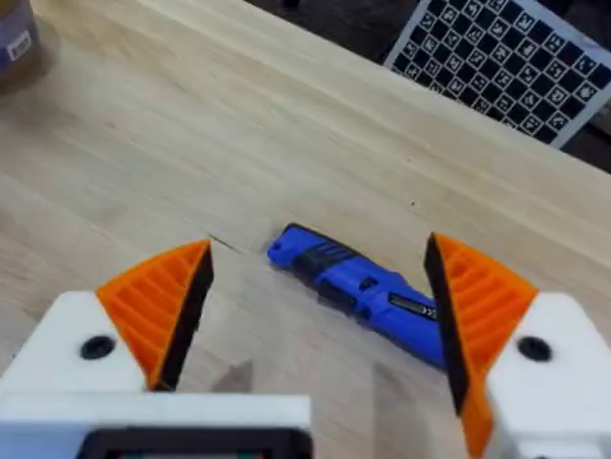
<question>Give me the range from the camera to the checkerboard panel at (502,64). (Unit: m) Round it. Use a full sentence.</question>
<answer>The distance between the lens and the checkerboard panel at (502,64) is 1.41 m.</answer>
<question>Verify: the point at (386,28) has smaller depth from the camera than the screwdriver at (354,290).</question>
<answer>No</answer>
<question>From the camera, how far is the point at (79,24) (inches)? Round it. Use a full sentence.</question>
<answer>Looking through the camera, the point at (79,24) is about 21 in away.</answer>
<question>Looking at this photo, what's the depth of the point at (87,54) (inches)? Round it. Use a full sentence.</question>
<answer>The distance between the lens and the point at (87,54) is 21 in.</answer>
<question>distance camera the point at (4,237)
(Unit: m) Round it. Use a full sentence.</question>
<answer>From the viewpoint of this photo, the point at (4,237) is 0.40 m away.</answer>
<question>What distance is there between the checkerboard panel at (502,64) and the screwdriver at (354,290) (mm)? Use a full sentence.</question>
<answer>The actual distance between the checkerboard panel at (502,64) and the screwdriver at (354,290) is close to 1279 mm.</answer>
